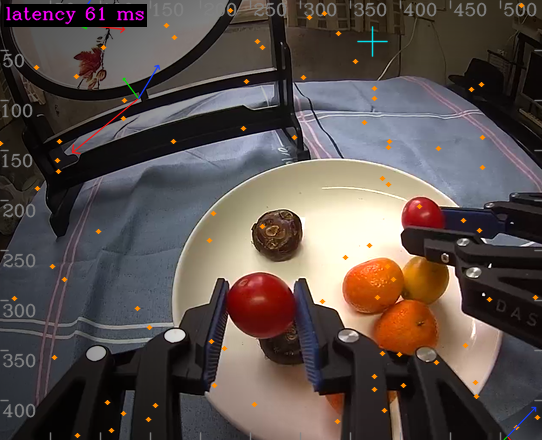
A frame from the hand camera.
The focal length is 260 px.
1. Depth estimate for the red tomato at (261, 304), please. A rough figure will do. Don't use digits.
Four inches.
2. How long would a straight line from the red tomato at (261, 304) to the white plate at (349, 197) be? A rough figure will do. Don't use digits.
Seven inches.
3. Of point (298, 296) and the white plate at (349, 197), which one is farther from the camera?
The white plate at (349, 197).
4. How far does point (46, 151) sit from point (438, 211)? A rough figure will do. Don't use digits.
Seventeen inches.
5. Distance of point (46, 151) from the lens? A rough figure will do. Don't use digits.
Ten inches.
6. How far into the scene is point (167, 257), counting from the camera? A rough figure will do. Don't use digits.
Nine inches.
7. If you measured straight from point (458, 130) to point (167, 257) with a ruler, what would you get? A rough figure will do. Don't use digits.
Nineteen inches.
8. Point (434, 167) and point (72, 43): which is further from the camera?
Point (434, 167).
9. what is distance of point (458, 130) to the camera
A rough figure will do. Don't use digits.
Fourteen inches.
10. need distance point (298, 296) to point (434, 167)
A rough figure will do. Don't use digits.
Twelve inches.
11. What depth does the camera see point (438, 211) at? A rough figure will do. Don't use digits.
Six inches.
